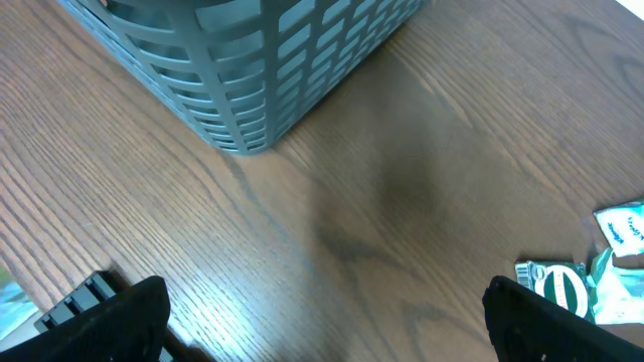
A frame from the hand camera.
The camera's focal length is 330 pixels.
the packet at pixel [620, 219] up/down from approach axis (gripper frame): down by 122 millimetres
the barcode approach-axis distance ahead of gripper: 193 millimetres
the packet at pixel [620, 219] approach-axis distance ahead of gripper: 232 millimetres
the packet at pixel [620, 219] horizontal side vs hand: right
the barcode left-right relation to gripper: right
